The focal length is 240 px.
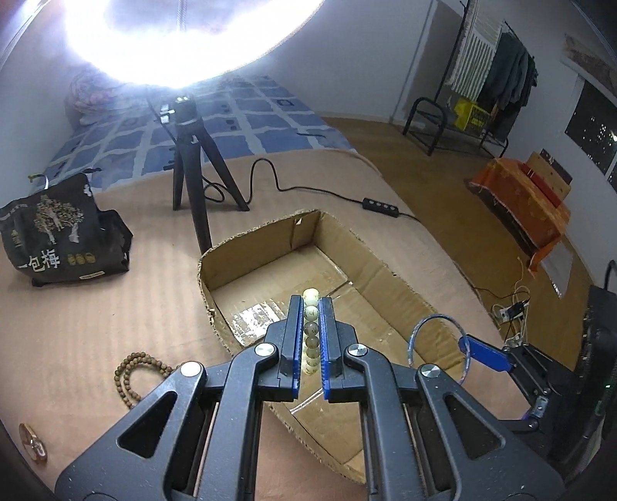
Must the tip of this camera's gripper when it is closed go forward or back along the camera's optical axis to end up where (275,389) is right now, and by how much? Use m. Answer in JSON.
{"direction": "back", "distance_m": 0.067}

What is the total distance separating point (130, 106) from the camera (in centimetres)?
62.1

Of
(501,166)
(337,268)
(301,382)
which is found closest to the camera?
(301,382)

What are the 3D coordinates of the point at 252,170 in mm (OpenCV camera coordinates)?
(-109, -139, 430)

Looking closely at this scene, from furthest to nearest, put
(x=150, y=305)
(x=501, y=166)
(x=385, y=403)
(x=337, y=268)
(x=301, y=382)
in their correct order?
(x=501, y=166)
(x=337, y=268)
(x=150, y=305)
(x=301, y=382)
(x=385, y=403)

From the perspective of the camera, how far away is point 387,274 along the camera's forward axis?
252 millimetres

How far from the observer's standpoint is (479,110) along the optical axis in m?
1.397

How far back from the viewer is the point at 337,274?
0.990ft

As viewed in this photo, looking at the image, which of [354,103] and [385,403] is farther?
[354,103]

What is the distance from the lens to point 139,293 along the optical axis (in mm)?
237

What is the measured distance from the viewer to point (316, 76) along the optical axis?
131.4 cm

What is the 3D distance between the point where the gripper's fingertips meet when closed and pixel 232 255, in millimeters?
145

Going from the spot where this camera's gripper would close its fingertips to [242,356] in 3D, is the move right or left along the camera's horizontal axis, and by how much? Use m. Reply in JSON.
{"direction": "left", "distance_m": 0.023}

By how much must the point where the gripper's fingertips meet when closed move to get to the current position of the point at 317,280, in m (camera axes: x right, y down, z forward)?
(0.010, 0.011, 0.159)

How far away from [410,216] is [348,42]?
1484 mm

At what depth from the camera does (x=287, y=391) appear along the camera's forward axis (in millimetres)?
63

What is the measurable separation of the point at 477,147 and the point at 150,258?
10.417 ft

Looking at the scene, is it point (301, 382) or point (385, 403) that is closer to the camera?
point (385, 403)

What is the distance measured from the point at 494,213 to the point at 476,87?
1.071 metres

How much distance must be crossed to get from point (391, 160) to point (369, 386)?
144.9cm

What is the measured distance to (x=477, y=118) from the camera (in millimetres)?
1453

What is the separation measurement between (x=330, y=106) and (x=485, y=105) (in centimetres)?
149.5

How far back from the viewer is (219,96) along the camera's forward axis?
76.8cm

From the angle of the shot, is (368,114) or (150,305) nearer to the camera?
(150,305)

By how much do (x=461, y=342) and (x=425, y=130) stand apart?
7.799ft

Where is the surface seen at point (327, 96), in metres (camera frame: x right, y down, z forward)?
(0.130, -1.054, 1.470)

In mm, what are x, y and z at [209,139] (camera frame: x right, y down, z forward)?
(-116, -121, 241)
